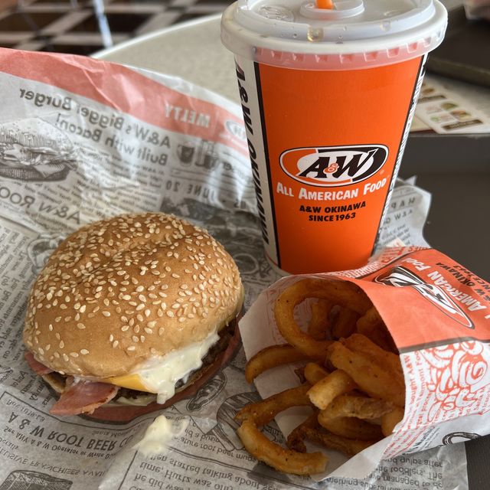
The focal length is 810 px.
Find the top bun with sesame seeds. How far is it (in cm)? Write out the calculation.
Location: (132, 300)
Opposite edges: (23, 337), (234, 265)
Apparent size = √((234 - 23)² + (337 - 265)²) = 223 px
True size ≈ 10.4 cm
Depth = focal length · true size / apparent size = 810 · 10.4 / 223 = 37.8 cm
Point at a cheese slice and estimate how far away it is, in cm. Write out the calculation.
Location: (166, 370)
Opposite edges: (105, 382), (218, 339)
Apparent size = √((218 - 105)² + (382 - 339)²) = 121 px
True size ≈ 5.6 cm
Depth = focal length · true size / apparent size = 810 · 5.6 / 121 = 37.5 cm
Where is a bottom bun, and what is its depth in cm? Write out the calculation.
Location: (181, 393)
Opposite edges: (88, 418), (240, 344)
Apparent size = √((240 - 88)² + (418 - 344)²) = 169 px
True size ≈ 8.0 cm
Depth = focal length · true size / apparent size = 810 · 8.0 / 169 = 38.3 cm
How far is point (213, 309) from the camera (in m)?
0.384
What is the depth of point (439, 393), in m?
0.317
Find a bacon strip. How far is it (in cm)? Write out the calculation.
Location: (83, 397)
Opposite edges: (50, 410), (118, 387)
Apparent size = √((118 - 50)² + (410 - 387)²) = 72 px
True size ≈ 3.3 cm
Depth = focal length · true size / apparent size = 810 · 3.3 / 72 = 37.1 cm
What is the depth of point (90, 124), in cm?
46.0
